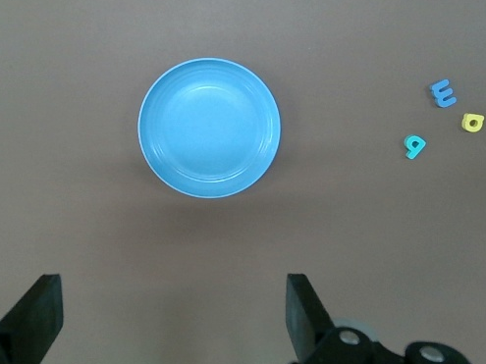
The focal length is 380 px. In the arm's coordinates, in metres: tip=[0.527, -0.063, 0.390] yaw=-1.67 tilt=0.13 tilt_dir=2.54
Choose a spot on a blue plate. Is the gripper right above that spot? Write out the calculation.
Blue plate: pixel (208, 125)
Spot straight below the gripper: (208, 127)
Offset right in the picture: about 0.000 m
Offset up in the picture: about 0.003 m
Picture right, in the arm's axes = (cos(yaw), sin(yaw)) = (cos(-1.67), sin(-1.67)) = (-0.099, -0.995)
Picture up, in the arm's axes = (-sin(yaw), cos(yaw)) = (0.995, -0.099)
Move = offset right * picture right + offset up * picture up = 0.000 * (-0.099, -0.995) + 0.003 * (0.995, -0.099) = (0.003, 0.000) m
Goal = tip + move = (0.527, -0.063) + (0.003, 0.000) = (0.530, -0.063) m
Length of the move = sqrt(0.003^2 + 0.000^2) = 0.003 m
Lined up (within 0.02 m)? 0.003 < 0.02, so yes
